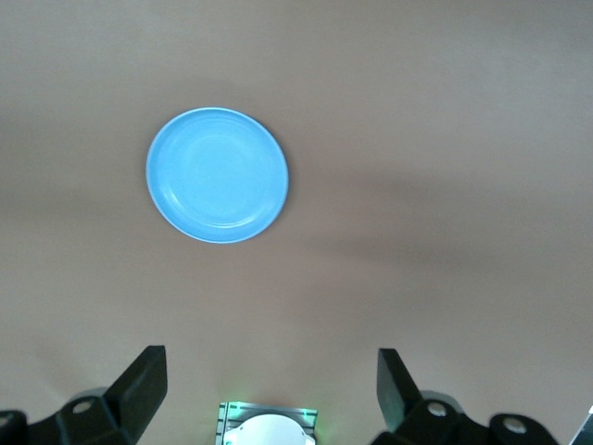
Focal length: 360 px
The physical width of the light-blue plate comes out to 201 mm.
From the lens, the light-blue plate is about 526 mm away.
